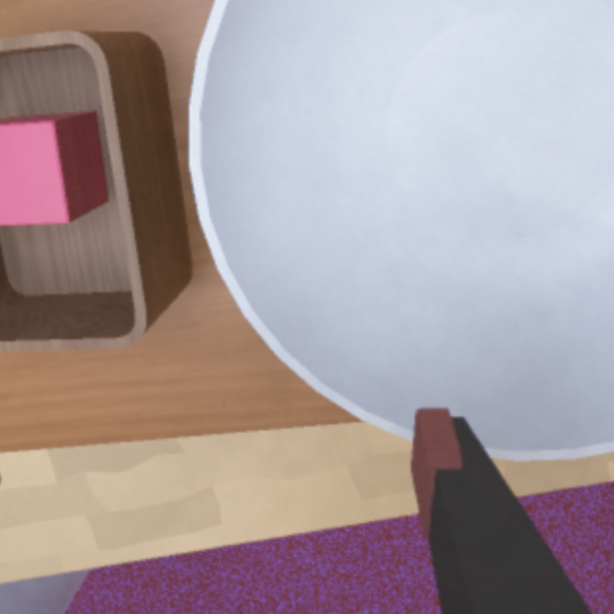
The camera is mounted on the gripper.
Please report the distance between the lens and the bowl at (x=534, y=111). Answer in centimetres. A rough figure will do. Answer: 22 centimetres
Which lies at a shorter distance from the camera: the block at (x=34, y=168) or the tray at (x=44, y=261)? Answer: the block
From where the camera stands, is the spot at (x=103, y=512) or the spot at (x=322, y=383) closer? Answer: the spot at (x=322, y=383)
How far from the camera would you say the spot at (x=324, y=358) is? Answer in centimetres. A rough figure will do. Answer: 22 centimetres
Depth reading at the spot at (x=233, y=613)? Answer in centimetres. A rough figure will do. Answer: 118 centimetres
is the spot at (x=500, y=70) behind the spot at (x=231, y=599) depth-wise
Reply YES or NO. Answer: NO
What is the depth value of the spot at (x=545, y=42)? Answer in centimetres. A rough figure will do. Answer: 21 centimetres
